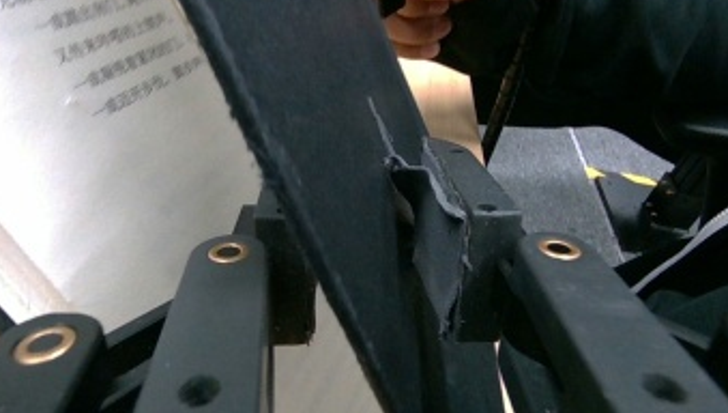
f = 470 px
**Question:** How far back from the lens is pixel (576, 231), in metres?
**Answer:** 1.296

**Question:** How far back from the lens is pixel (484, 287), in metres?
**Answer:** 0.086

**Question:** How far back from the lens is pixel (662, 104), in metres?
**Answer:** 0.356

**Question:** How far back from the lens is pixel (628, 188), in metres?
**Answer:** 1.460

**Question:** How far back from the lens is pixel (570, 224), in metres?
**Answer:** 1.312

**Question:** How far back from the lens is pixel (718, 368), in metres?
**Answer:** 0.064

